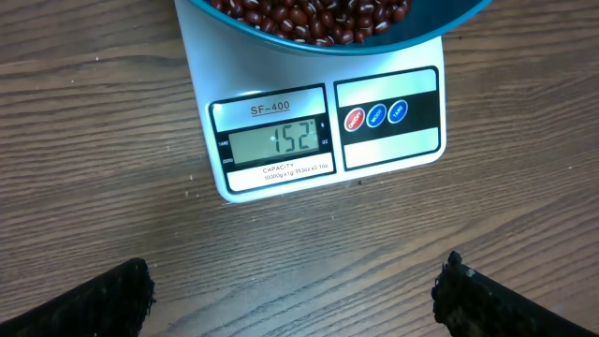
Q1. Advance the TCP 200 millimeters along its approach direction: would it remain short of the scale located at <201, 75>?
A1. no

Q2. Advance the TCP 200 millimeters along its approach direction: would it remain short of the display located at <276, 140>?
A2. no

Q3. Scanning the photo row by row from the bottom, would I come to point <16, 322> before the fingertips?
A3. Yes.

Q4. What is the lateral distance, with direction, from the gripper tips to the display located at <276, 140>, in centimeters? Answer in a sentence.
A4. The arm's lateral step to align the jaws with the display located at <276, 140> is 1.4 centimeters left.

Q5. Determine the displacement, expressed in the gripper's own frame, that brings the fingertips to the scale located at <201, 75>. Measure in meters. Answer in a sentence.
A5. Using the gripper's own axes, the move from the fingertips to the scale located at <201, 75> is 0.054 meters left, 0.045 meters up and 0.102 meters forward.

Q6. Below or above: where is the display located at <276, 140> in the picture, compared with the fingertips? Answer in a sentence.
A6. In the picture, the display located at <276, 140> is above the fingertips.

